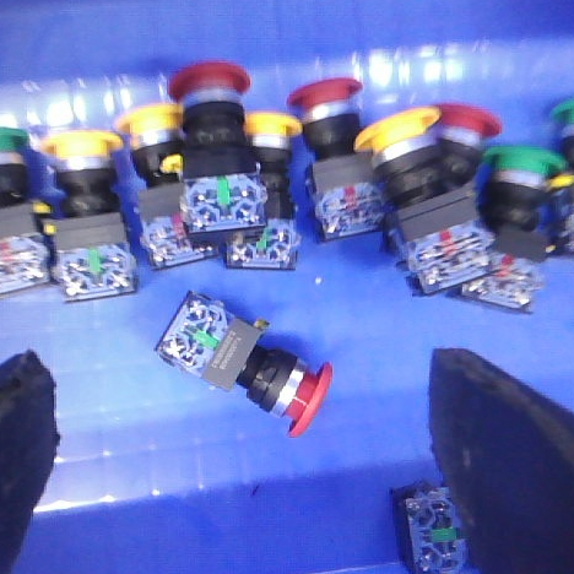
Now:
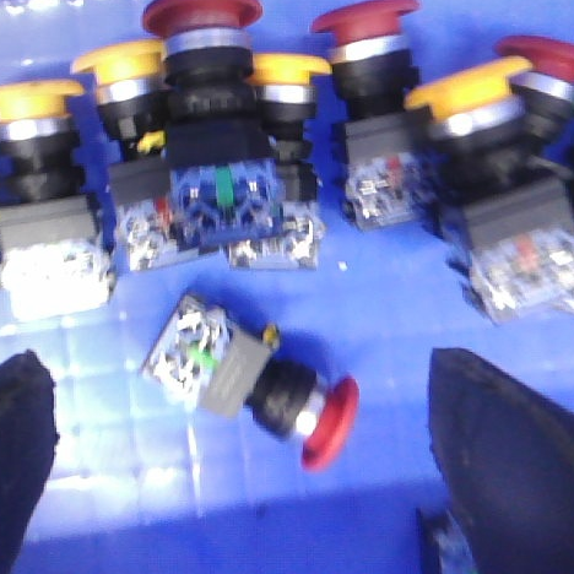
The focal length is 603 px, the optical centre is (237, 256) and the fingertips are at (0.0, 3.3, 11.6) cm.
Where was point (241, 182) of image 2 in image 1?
[236, 189]
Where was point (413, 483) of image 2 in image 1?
[385, 465]
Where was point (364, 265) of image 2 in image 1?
[335, 280]
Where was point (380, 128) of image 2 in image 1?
[338, 165]
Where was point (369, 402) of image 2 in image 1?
[344, 393]
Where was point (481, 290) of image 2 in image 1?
[417, 273]
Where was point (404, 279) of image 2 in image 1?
[366, 290]
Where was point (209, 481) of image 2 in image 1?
[209, 461]
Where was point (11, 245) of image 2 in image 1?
[62, 249]
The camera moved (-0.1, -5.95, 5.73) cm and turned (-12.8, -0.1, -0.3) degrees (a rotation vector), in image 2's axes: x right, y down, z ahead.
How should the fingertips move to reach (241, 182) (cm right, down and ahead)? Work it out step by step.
Same point in image 1: (236, 189)
Lens distortion: small
With the camera's turn undone = (236, 189) rotated by (12.8, 0.1, 0.3) degrees = (238, 47)
Parallax in y = 47 − 182 = -135 px
Pixels from centre = 47 − 256 = -209 px
Depth = (focal length × move down − pixels from centre × move ahead) ÷ parallax = (603 × (-5.95) − (-209) × 5.73) ÷ (-135) = (-3587.85 − (-1197.57)) ÷ (-135) = -2390.28 ÷ (-135) = 17.7 cm
Right of the camera = (x − centre x) × depth ÷ focal length = (241 − 237) × 17.7 ÷ 603 = 0.1 cm
Down from the camera = (y − centre y) × depth ÷ focal length = (182 − 256) × 17.7 ÷ 603 = -2.2 cm
From the fingertips = (right, down, depth) − fingertips = (0.1, -2.2, 17.7) − (0.0, 3.3, 11.6) = (0.1, -5.5, 6.1) cm
Between the fingers? no
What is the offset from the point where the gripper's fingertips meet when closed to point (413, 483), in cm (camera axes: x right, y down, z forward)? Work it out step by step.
Same point in image 1: (385, 465)
Lens distortion: small
With the camera's turn undone = (385, 465) rotated by (12.8, 0.1, 0.3) degrees = (378, 324)
Parallax in y = 324 − 483 = -159 px
Pixels from centre = 324 − 256 = 68 px
Depth = (focal length × move down − pixels from centre × move ahead) ÷ parallax = (603 × (-5.95) − 68 × 5.73) ÷ (-159) = (-3587.85 − 389.64) ÷ (-159) = -3977.49 ÷ (-159) = 25.0 cm
Right of the camera = (x − centre x) × depth ÷ focal length = (413 − 237) × 25.0 ÷ 603 = 7.3 cm
Down from the camera = (y − centre y) × depth ÷ focal length = (483 − 256) × 25.0 ÷ 603 = 9.4 cm
From the fingertips = (right, down, depth) − fingertips = (7.3, 9.4, 25.0) − (0.0, 3.3, 11.6) = (7.3, 6.1, 13.4) cm
Between the fingers? no
